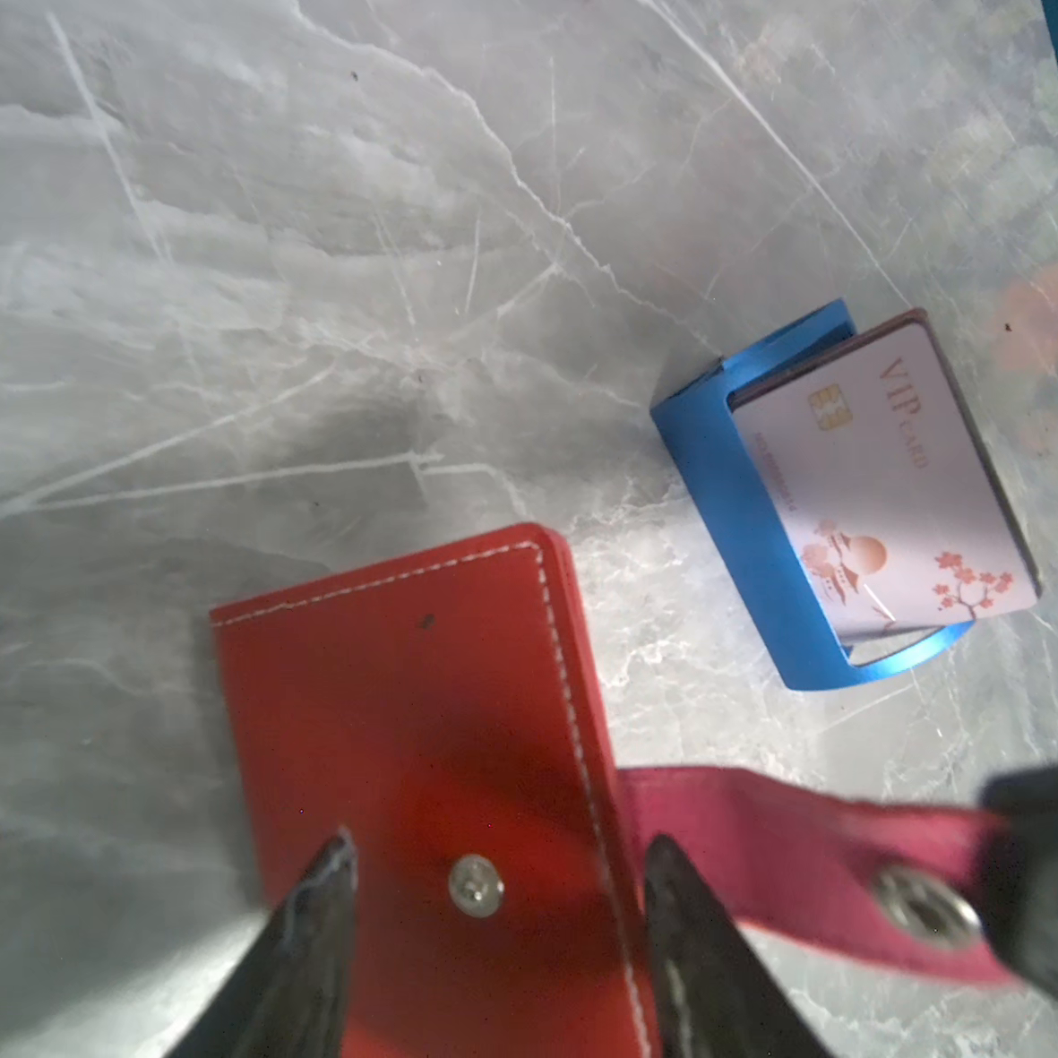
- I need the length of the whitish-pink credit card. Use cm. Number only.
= 8.8
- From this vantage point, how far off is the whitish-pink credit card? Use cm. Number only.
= 17.7
